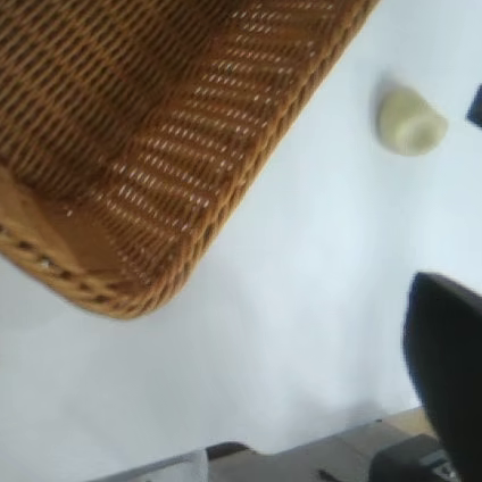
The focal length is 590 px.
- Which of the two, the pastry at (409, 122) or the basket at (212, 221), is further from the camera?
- the pastry
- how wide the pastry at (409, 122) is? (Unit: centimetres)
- approximately 5.8 centimetres
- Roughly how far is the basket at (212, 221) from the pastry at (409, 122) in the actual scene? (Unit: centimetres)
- approximately 27.9 centimetres
